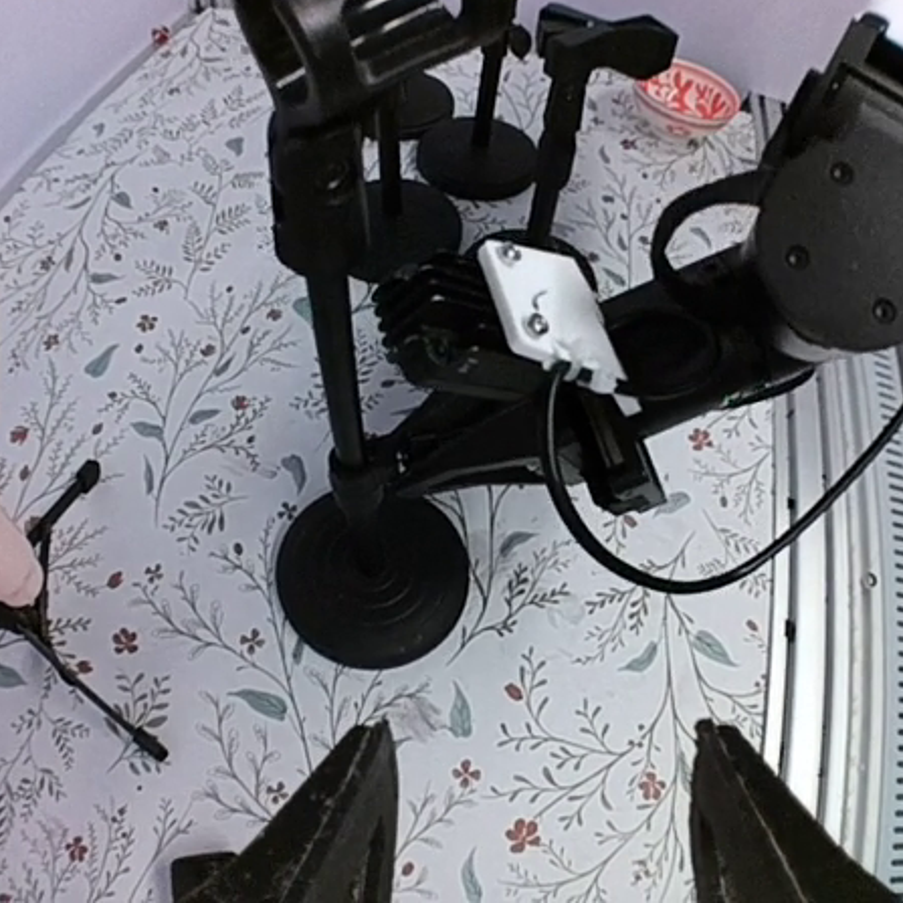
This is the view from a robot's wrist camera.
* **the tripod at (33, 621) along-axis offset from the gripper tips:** 0.160 m
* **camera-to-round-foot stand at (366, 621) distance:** 0.359 m
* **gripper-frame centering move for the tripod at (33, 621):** 0.287 m left, then 0.152 m down
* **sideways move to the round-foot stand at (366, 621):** 0.097 m left
